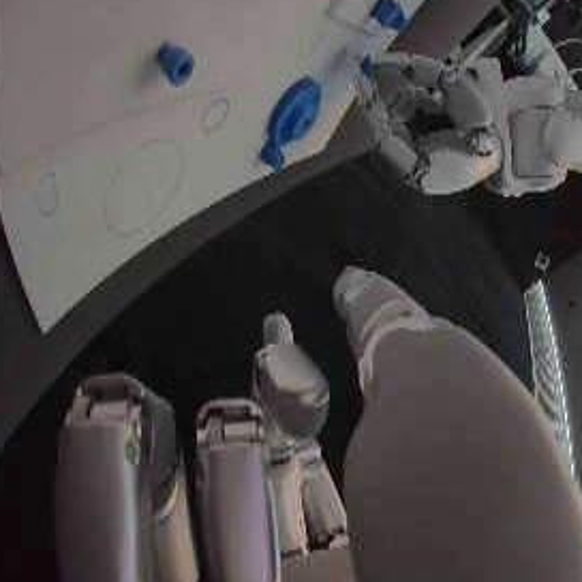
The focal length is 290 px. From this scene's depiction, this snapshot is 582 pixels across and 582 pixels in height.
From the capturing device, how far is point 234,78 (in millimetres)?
186

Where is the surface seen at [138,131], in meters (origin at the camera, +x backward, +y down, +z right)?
(-0.151, -0.074, -0.087)

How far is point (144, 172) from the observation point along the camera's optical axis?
0.178 m

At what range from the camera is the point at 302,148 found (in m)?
0.383

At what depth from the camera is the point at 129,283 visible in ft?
0.895

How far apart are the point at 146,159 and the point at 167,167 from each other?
2.5cm

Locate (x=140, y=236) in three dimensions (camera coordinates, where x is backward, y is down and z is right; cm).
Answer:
(-21.8, -3.8, -11.8)

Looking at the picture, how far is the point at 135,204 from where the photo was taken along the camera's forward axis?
0.191 m

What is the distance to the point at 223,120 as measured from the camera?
0.212m

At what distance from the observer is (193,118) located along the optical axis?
18.4cm

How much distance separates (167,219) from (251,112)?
3.78 inches

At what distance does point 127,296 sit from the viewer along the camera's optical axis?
0.278 m

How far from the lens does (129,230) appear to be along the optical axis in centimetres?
20.2

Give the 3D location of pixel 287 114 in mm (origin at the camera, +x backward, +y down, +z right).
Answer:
(-261, -132, -8)

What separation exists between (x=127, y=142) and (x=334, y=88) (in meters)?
0.244
